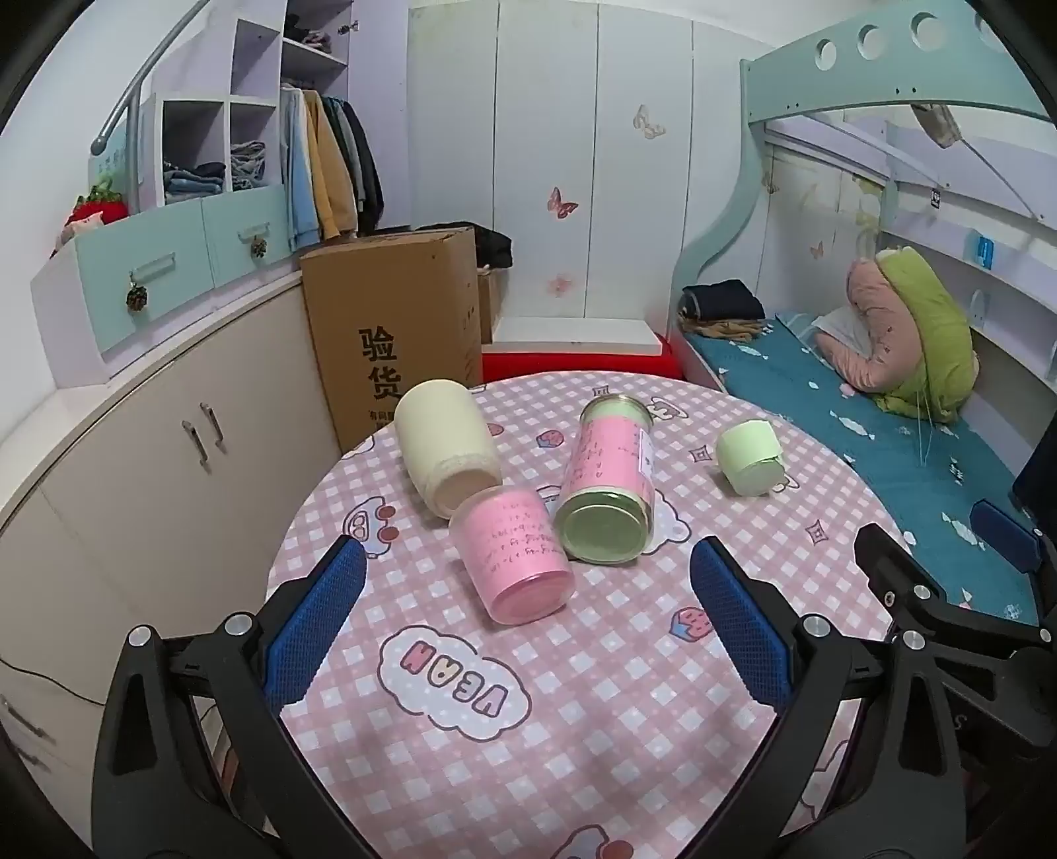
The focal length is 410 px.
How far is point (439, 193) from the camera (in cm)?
141.6
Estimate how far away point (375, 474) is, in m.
0.362
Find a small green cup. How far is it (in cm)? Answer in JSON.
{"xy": [750, 455], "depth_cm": 30.2}
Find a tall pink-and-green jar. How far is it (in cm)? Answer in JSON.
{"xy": [612, 482], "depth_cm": 25.2}
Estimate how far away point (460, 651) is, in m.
0.218
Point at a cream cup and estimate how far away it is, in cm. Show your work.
Location: (446, 439)
Edges: (404, 465), (487, 426)
Apparent size = sqrt((487 - 404)^2 + (465 - 426)^2) = 92 px
True size: about 7.1 cm
Distance = focal length * true size / apparent size = 410 * 7.1 / 92 = 31.6 cm
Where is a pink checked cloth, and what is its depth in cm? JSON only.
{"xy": [595, 661], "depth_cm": 21.1}
